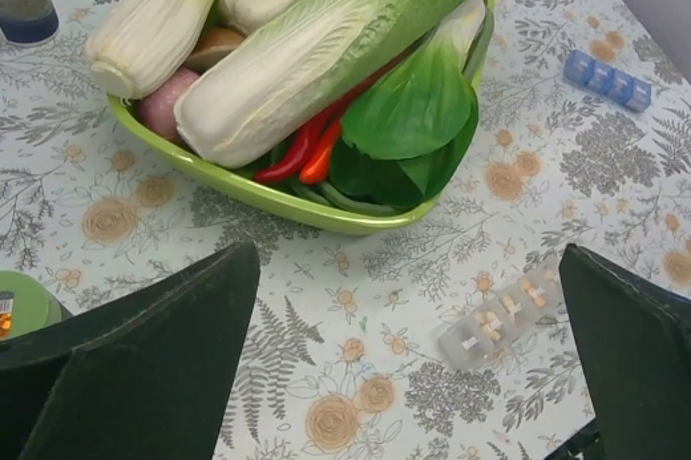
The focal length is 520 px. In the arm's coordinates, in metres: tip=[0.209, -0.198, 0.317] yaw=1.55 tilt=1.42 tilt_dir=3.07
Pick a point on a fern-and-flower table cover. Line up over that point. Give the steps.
Fern-and-flower table cover: at (350, 415)
Where the gripper would land: (284, 405)
Gap right in the picture ≈ 0.050 m
Gap up in the picture ≈ -0.005 m
Picture right, in the arm's axes = (cos(yaw), sin(yaw)) = (cos(1.55), sin(1.55)) = (0.021, 1.000)
Picture up, in the arm's axes = (-sin(yaw), cos(yaw)) = (-1.000, 0.021)
Move = gap right × picture right + gap up × picture up = 0.050 × (0.021, 1.000) + (-0.005) × (-1.000, 0.021) = (0.006, 0.050) m
New position = tip + move = (0.209, -0.198) + (0.006, 0.050) = (0.215, -0.148) m
Distance to move = √(0.006² + 0.050²) = 0.050 m
Lined up before the move (within 0.02 m)? 0.050 ≥ 0.02, so no
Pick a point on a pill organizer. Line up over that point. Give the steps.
Pill organizer: at (506, 317)
Where the gripper would land: (284, 405)
Gap right in the picture ≈ 0.177 m
Gap up in the picture ≈ 0.079 m
Picture right, in the arm's axes = (cos(yaw), sin(yaw)) = (cos(1.55), sin(1.55)) = (0.021, 1.000)
Picture up, in the arm's axes = (-sin(yaw), cos(yaw)) = (-1.000, 0.021)
Move = gap right × picture right + gap up × picture up = 0.177 × (0.021, 1.000) + 0.079 × (-1.000, 0.021) = (-0.075, 0.179) m
New position = tip + move = (0.209, -0.198) + (-0.075, 0.179) = (0.134, -0.019) m
Distance to move = √((-0.075)² + 0.179²) = 0.194 m
Lined up before the move (within 0.02 m)? 0.194 ≥ 0.02, so no
